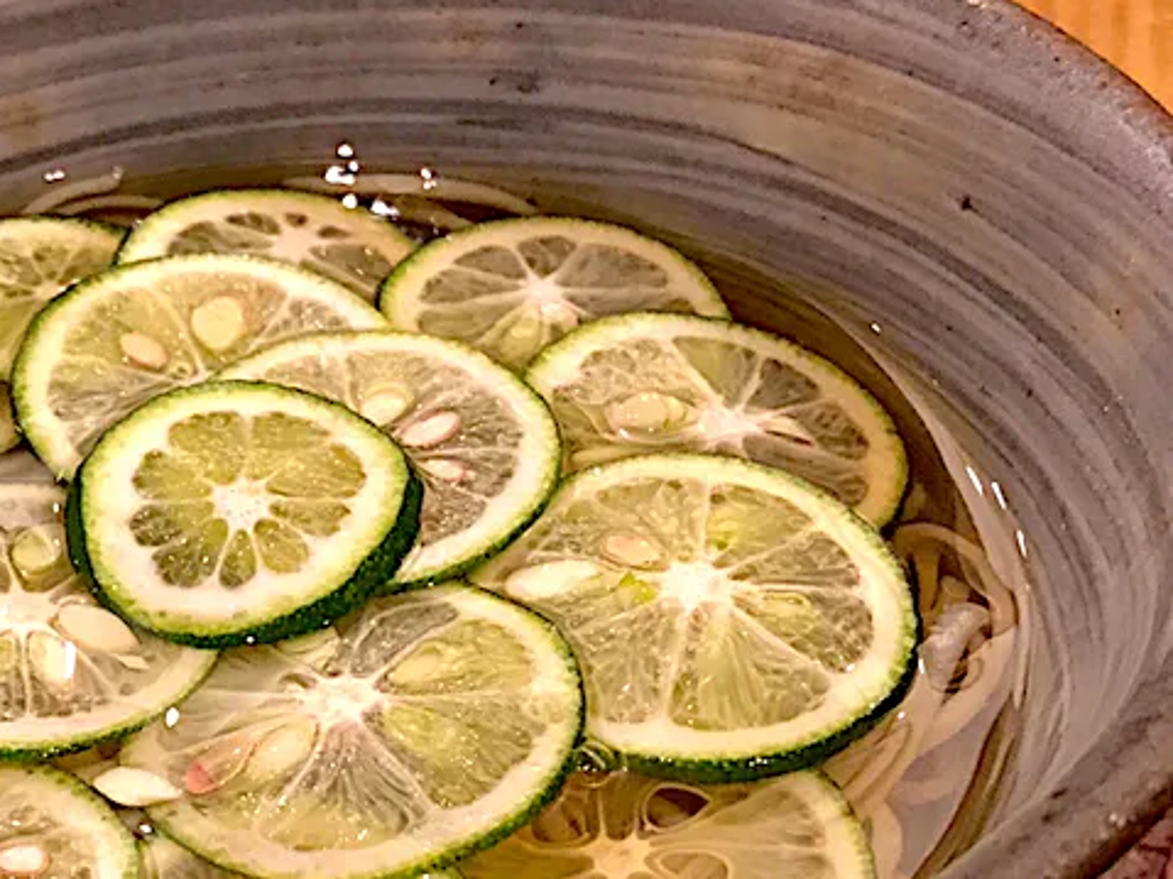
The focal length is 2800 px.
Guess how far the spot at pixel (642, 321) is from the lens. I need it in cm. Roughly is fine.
29 centimetres.
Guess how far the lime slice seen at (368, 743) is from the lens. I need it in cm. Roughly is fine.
24 centimetres.
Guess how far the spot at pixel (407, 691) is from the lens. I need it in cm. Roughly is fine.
25 centimetres.
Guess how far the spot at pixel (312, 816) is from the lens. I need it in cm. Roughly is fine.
24 centimetres.
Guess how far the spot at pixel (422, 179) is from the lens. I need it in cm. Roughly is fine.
31 centimetres.
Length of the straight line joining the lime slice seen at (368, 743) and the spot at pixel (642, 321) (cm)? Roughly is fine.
7 centimetres.
